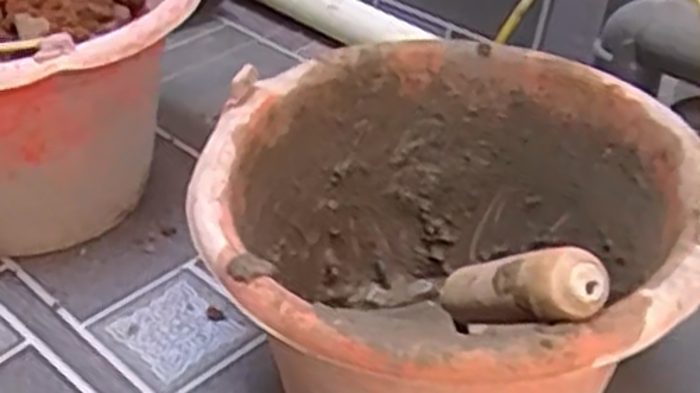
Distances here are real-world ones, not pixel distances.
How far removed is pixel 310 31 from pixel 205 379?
506 millimetres

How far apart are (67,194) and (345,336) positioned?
37.1 centimetres

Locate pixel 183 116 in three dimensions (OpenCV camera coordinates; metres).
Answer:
(-0.159, -0.077, 0.891)

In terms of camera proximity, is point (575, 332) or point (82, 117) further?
point (82, 117)

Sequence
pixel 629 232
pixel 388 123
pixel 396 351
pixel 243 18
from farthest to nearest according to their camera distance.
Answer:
pixel 243 18 > pixel 388 123 > pixel 629 232 > pixel 396 351

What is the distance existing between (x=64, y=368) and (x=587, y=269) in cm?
37.8

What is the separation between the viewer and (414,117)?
2.097 feet

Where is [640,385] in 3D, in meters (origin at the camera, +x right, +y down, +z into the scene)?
(0.195, 0.127, 0.646)

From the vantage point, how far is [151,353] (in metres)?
0.660

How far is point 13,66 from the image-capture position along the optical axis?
1.983 feet

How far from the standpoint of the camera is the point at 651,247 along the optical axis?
0.555m

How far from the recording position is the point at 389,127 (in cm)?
64.0

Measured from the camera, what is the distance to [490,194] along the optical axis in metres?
0.664

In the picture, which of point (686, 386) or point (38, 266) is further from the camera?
point (38, 266)

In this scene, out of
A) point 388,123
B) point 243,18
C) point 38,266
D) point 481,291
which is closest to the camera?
point 481,291

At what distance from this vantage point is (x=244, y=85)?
55.3cm

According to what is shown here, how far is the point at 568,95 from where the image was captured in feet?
1.977

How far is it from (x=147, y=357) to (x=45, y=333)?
2.95 inches

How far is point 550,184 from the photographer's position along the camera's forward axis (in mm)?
639

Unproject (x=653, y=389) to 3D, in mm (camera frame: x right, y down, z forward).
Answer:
(203, 129, 643)

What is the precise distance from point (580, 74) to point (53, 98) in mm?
353

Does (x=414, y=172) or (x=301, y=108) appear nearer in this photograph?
(x=301, y=108)

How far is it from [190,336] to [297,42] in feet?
1.495
